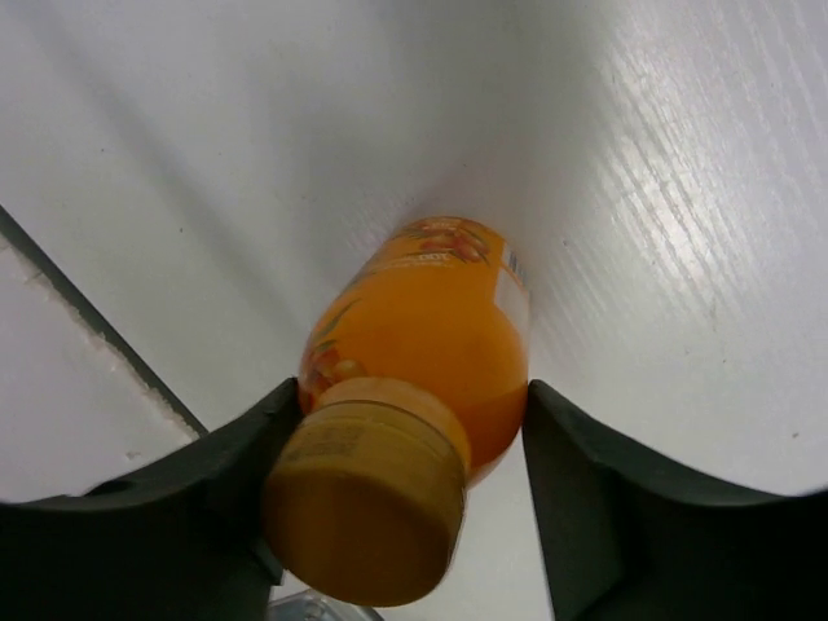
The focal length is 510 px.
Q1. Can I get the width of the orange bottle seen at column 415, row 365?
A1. ~5.2 centimetres

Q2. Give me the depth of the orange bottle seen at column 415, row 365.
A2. ~11.0 centimetres

